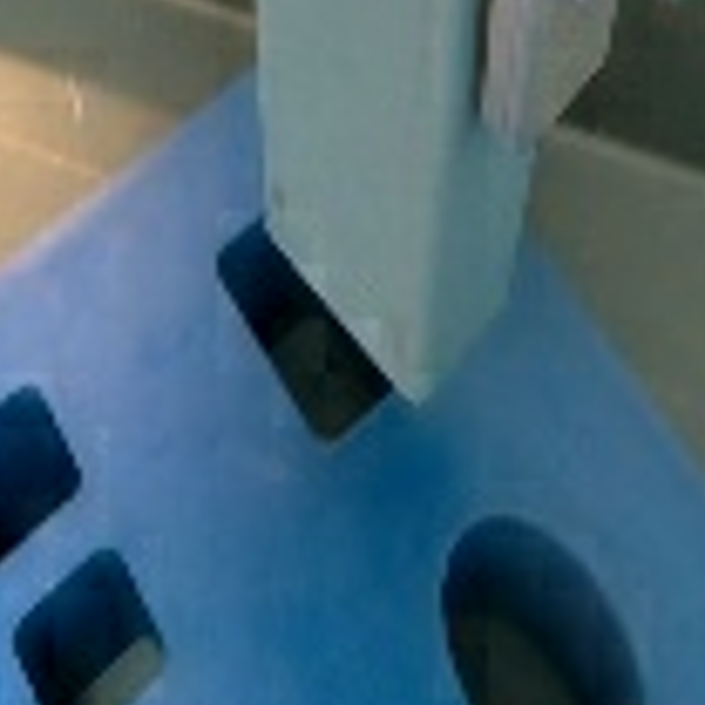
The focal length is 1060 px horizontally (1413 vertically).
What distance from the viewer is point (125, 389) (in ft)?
0.737

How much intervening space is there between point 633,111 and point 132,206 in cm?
14.6

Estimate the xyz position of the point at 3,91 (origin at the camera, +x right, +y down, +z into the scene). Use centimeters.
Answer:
(-10.4, -5.9, 31.2)

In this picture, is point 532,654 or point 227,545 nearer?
point 227,545

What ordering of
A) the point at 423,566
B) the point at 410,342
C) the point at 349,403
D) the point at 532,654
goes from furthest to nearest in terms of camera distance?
the point at 349,403
the point at 532,654
the point at 423,566
the point at 410,342

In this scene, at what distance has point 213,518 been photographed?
0.216 m

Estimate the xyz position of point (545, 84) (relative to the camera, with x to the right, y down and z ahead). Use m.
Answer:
(0.024, -0.025, 0.131)

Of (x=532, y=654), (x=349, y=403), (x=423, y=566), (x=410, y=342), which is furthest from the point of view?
(x=349, y=403)

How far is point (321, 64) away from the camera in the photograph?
15.1 centimetres

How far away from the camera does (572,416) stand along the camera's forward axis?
224 millimetres

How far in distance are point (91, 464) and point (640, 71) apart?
17.0cm

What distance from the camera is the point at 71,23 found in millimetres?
320

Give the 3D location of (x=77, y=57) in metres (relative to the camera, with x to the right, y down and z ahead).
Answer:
(-0.083, -0.067, 0.316)

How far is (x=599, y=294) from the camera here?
291 mm

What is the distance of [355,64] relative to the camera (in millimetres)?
145

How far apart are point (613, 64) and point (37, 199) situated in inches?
6.52

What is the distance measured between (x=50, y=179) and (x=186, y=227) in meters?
0.081

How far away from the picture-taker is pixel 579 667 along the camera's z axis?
241 mm

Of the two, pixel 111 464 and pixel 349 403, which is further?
pixel 349 403

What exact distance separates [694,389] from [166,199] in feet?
0.469

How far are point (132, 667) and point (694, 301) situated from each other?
0.163 meters

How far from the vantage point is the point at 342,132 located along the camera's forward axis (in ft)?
0.514

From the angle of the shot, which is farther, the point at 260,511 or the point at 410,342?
the point at 260,511
